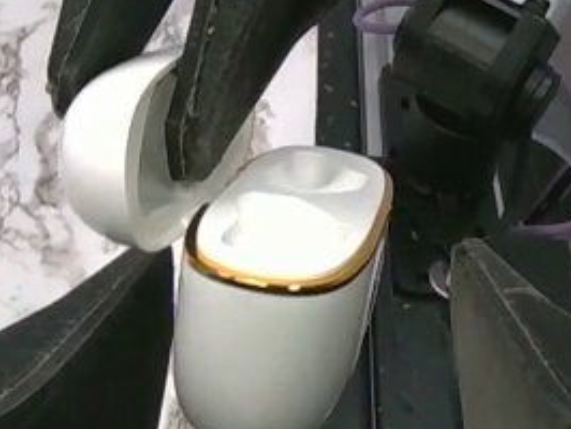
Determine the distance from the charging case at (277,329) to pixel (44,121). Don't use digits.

Four hundred sixty-seven millimetres

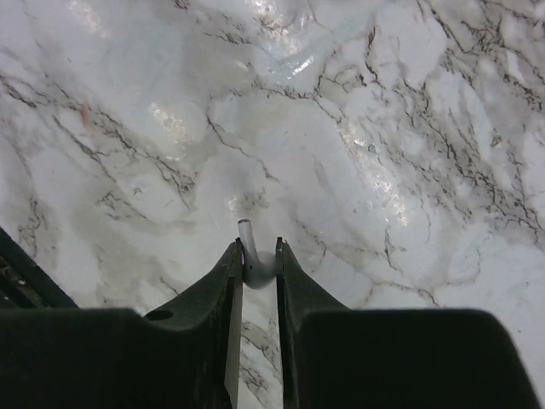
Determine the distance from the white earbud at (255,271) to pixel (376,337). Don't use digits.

One hundred eighteen millimetres

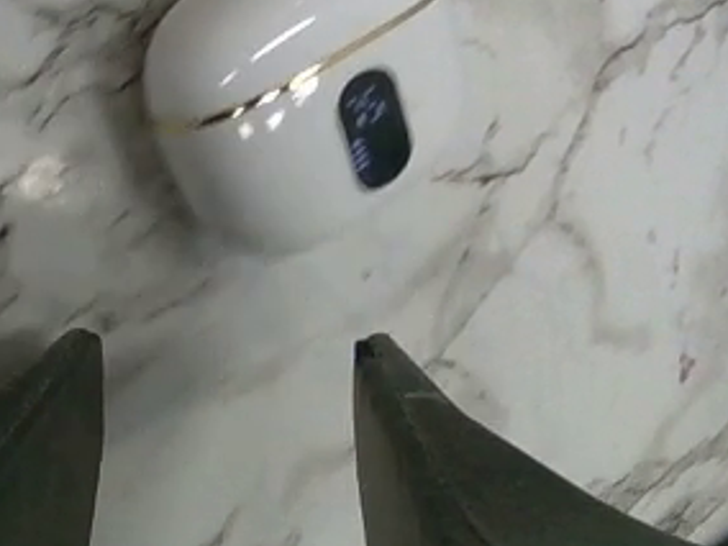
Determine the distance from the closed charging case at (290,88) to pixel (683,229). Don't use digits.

One hundred forty-five millimetres

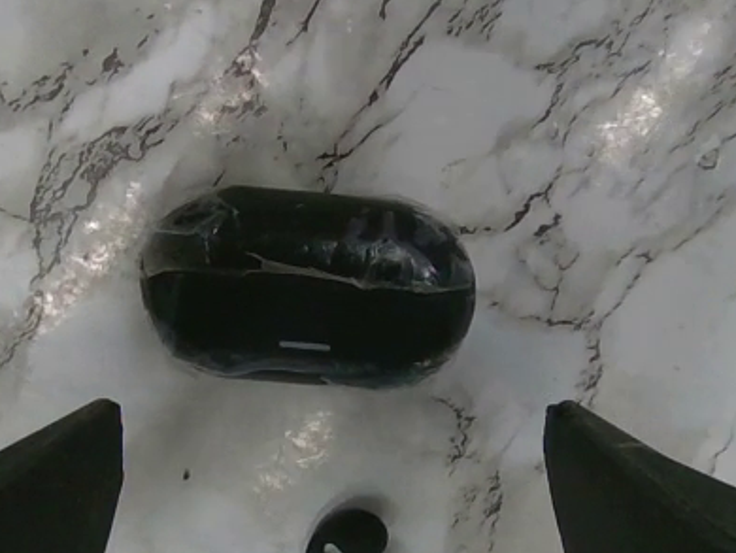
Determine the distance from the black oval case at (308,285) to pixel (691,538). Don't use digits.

Eighty millimetres

